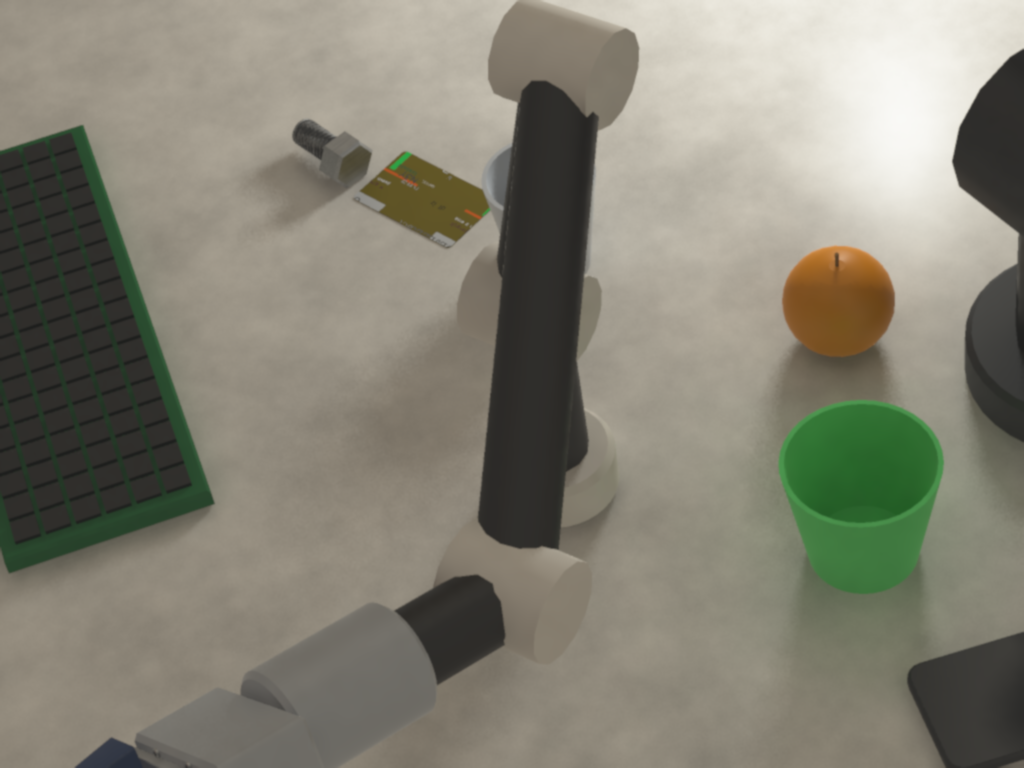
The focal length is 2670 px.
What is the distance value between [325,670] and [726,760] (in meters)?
0.29

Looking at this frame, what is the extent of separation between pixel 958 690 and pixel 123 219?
0.67 metres

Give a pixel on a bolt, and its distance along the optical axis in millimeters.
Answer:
[334,152], 1776 millimeters

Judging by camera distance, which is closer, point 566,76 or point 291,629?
point 566,76

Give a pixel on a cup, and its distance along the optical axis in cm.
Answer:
[862, 485], 155.5 cm

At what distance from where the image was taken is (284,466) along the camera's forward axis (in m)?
1.64

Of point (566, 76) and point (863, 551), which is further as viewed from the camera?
point (863, 551)

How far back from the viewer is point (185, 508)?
5.317ft

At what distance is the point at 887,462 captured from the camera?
153.8 centimetres

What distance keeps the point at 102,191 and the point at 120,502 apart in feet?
0.91

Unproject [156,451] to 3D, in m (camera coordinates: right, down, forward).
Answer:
(-0.218, 0.041, 1.640)

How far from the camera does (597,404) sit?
1.65 meters

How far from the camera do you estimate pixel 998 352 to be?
1589mm

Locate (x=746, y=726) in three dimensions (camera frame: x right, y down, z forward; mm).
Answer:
(130, 189, 1479)

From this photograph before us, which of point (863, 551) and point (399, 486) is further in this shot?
point (399, 486)

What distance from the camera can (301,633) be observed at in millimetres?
1557

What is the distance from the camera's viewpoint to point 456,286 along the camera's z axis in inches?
67.93

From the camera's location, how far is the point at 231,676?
1.54m

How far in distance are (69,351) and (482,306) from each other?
0.35 metres
